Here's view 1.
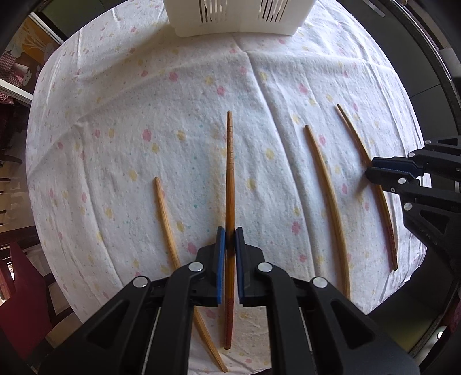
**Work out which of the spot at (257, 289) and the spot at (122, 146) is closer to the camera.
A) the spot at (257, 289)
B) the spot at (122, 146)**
A) the spot at (257, 289)

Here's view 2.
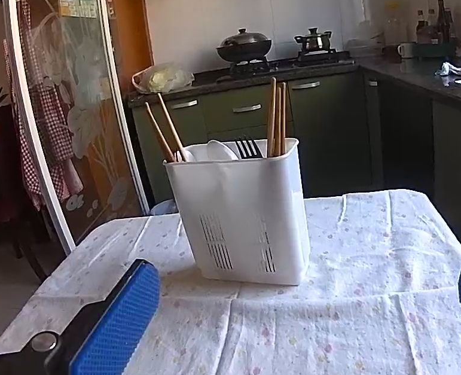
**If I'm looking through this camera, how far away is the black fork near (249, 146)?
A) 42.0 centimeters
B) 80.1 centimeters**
A) 42.0 centimeters

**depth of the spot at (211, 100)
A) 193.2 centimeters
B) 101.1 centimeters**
A) 193.2 centimeters

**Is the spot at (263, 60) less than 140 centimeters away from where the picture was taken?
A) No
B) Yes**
A) No

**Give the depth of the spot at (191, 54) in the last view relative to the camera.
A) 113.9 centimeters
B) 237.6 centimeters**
B) 237.6 centimeters

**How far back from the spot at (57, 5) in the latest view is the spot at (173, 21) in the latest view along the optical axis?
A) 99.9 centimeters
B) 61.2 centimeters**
A) 99.9 centimeters

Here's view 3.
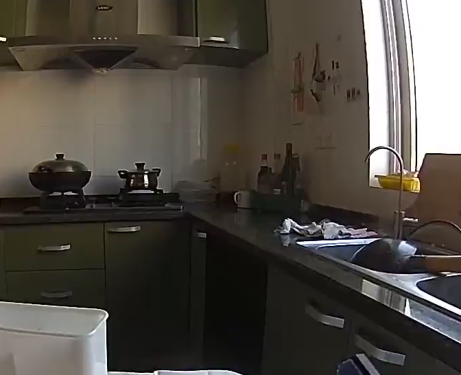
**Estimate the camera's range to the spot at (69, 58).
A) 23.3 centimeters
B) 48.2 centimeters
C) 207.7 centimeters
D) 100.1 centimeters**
C) 207.7 centimeters

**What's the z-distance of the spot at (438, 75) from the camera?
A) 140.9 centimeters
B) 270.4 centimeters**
A) 140.9 centimeters

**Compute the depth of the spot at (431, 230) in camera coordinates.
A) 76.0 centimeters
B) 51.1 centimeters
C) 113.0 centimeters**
C) 113.0 centimeters

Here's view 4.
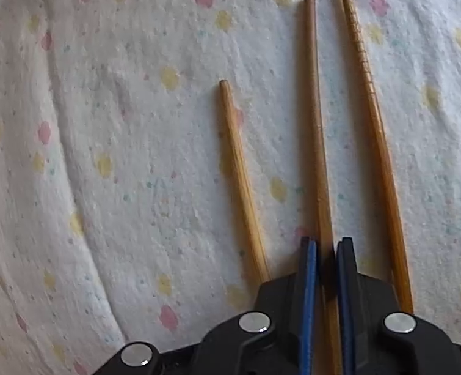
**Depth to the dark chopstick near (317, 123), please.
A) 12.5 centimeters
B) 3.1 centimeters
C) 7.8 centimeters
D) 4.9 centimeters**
A) 12.5 centimeters

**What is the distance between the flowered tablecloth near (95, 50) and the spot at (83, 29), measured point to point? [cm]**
1.3 centimeters.

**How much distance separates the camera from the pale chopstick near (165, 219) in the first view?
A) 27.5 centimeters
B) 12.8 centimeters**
B) 12.8 centimeters

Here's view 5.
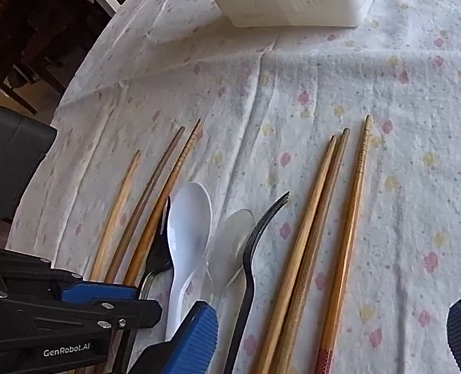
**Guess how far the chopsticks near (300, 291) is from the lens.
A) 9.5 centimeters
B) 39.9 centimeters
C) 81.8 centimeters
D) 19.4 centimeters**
D) 19.4 centimeters

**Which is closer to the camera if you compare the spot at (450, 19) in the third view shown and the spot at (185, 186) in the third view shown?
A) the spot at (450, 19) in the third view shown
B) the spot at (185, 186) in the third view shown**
A) the spot at (450, 19) in the third view shown

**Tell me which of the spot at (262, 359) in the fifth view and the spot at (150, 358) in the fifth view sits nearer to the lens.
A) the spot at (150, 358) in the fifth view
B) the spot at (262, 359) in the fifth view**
A) the spot at (150, 358) in the fifth view

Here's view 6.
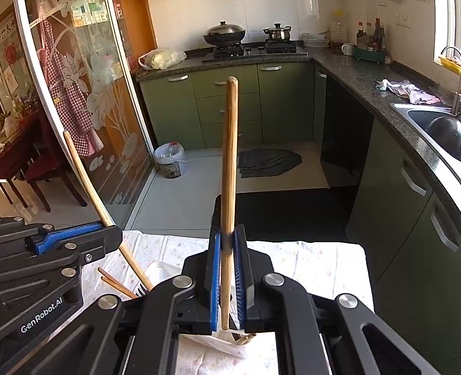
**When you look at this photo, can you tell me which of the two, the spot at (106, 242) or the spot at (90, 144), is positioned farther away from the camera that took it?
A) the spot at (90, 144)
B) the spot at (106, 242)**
A) the spot at (90, 144)

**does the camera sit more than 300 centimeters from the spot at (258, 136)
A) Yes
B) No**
B) No

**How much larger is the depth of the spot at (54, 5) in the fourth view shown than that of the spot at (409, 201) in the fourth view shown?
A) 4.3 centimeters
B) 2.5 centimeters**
B) 2.5 centimeters

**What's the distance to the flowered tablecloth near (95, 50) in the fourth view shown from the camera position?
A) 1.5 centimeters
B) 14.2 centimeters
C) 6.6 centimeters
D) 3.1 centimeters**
B) 14.2 centimeters

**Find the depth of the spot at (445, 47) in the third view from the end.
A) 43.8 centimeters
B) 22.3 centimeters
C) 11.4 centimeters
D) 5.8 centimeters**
C) 11.4 centimeters

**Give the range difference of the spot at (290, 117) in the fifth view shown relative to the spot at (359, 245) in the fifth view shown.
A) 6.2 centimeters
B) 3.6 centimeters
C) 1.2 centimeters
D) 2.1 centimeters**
A) 6.2 centimeters

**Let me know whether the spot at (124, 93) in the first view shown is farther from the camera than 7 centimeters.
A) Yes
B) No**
A) Yes

